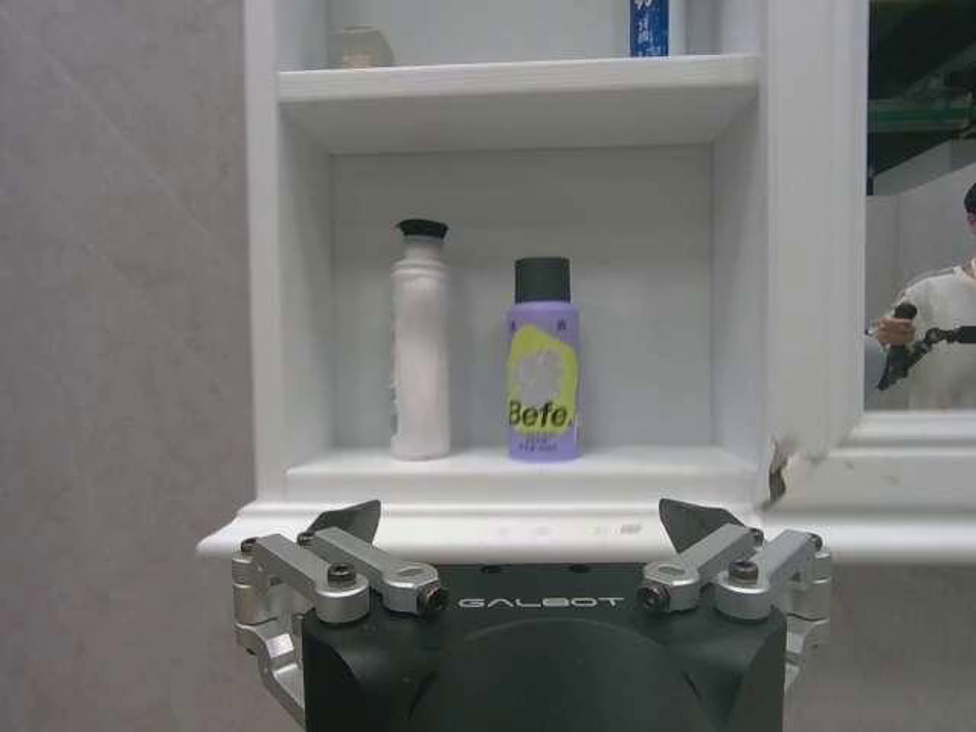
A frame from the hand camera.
will need to grip the black cap at column 540, row 275, how wide is it
approximately 3.2 cm
How far is the purple bottle at column 543, row 319 to the white ribbed bottle at column 421, row 382?
approximately 8.3 cm
